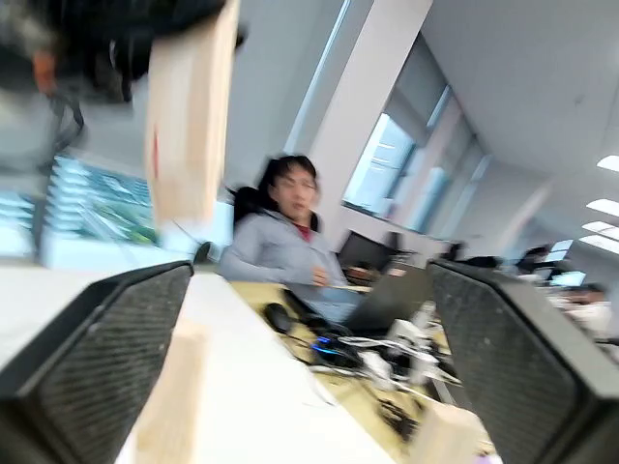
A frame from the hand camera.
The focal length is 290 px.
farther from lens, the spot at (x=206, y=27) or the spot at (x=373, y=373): spot at (x=373, y=373)
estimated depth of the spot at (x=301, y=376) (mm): 567
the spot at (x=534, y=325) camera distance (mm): 58
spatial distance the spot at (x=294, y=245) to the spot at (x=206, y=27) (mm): 1010
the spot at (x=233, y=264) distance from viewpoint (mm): 1037
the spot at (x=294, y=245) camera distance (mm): 1167
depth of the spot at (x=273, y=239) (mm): 1141
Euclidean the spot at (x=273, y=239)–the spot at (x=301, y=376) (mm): 653
